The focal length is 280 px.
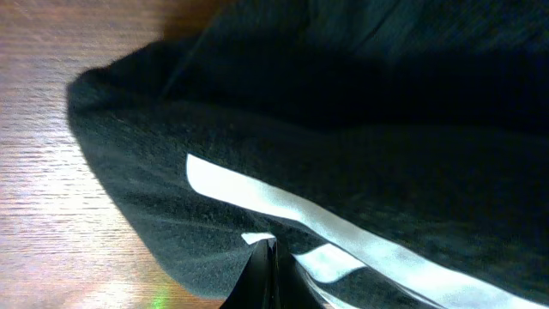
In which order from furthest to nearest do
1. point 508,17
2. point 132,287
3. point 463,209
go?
point 132,287, point 463,209, point 508,17

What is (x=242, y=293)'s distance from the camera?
60 mm

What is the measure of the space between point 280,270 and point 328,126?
2.28 inches

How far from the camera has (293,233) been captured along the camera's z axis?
0.133m

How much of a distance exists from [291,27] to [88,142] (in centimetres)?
8.7

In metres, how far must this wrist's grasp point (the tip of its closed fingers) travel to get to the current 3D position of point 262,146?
0.039

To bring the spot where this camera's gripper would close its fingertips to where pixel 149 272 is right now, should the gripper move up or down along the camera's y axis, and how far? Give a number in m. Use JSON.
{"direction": "down", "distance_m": 0.032}

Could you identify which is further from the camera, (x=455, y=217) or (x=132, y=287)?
(x=132, y=287)

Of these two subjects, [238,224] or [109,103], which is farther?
[238,224]

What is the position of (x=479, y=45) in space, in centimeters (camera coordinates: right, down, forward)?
(6.9, -3.7, 9.2)

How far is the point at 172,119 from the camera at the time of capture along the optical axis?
101mm

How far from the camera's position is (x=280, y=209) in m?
0.118

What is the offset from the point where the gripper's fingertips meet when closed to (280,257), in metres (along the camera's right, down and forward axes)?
(0.002, -0.005, -0.018)

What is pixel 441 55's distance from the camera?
94 millimetres

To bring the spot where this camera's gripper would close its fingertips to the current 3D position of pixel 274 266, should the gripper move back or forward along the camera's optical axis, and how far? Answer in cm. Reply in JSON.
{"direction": "back", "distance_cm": 2.3}

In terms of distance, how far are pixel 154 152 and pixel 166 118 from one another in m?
0.015

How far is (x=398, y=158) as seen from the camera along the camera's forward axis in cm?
10.9

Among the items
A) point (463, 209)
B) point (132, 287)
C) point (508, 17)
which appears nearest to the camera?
point (508, 17)

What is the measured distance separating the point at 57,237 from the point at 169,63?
0.377 ft

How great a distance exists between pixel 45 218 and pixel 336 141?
142 mm

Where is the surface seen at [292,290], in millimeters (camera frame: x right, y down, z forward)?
(4, 30, 61)

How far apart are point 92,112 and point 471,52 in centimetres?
13.4

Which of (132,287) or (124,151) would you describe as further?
(132,287)

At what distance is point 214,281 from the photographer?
0.499ft

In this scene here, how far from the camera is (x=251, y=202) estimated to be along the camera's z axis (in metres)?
0.118

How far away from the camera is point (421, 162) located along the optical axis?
109 millimetres

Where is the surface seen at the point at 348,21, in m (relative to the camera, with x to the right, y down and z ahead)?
(0.023, -0.042, 0.088)
